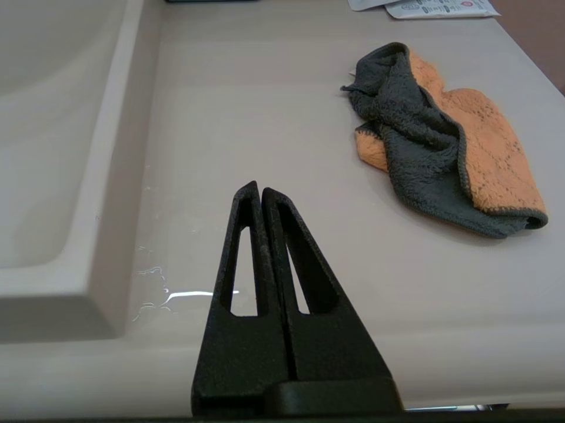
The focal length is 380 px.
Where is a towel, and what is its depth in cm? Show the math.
Location: (435, 137)
Edges: (344, 86), (546, 212)
Size in the image = √((546 - 344)² + (212 - 86)²) = 238 px
Physical size ≈ 17.4 cm
Depth = focal length · physical size / size in the image = 380 · 17.4 / 238 = 27.8 cm
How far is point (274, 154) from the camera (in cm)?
29.5
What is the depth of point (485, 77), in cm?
34.5
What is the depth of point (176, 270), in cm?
24.7
